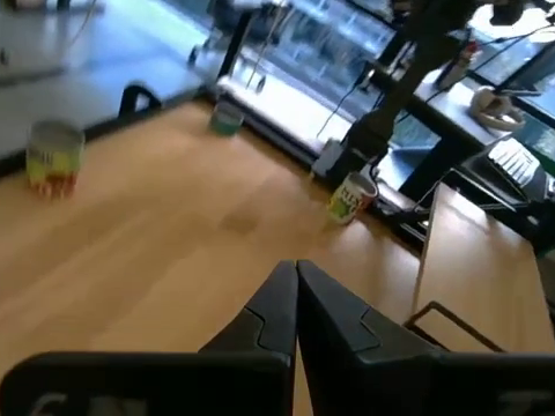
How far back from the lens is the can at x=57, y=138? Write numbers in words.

four hundred fifty-nine millimetres

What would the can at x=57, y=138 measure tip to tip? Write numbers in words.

ninety-nine millimetres

